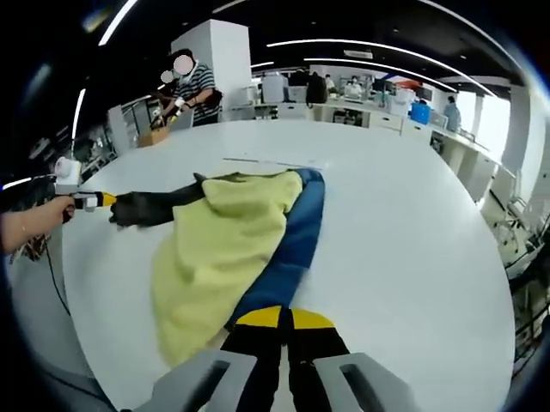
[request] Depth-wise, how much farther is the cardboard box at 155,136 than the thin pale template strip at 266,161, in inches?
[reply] 20.0
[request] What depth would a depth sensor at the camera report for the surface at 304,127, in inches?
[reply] 29.2
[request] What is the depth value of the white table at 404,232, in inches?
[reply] 9.3
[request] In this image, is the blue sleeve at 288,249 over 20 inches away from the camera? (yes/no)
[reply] No
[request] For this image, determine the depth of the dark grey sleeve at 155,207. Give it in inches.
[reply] 11.8
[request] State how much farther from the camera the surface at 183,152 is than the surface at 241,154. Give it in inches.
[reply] 4.8
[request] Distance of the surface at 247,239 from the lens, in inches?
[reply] 8.5
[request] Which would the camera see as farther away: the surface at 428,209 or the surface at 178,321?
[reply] surface at 428,209
